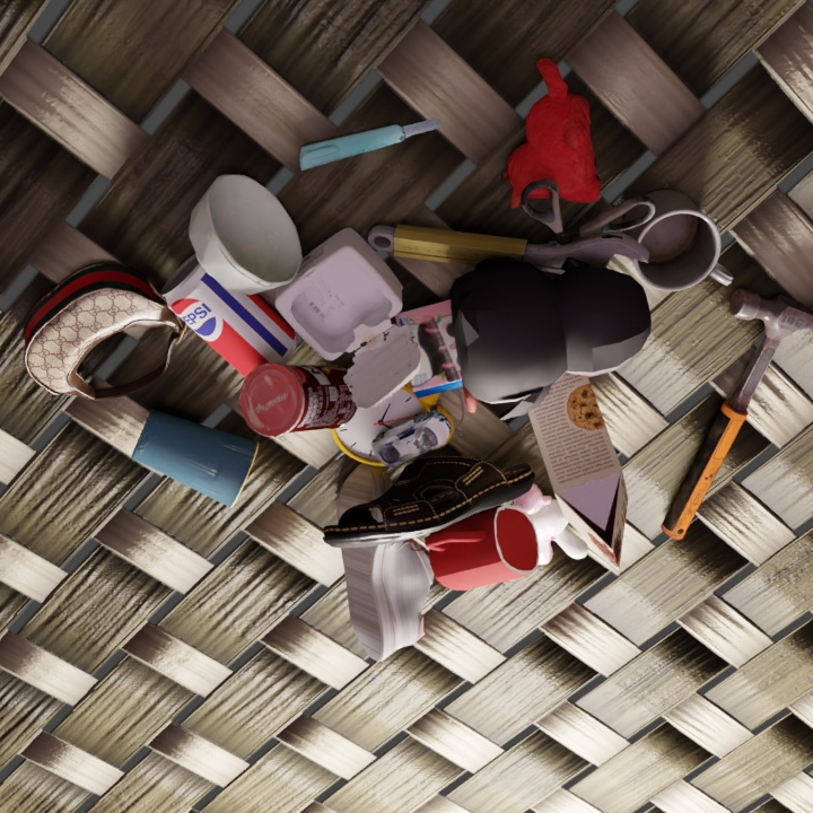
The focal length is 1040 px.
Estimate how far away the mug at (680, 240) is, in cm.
102.5
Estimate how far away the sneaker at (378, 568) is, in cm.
120.7
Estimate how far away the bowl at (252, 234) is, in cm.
99.0
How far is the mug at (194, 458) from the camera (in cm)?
113.1
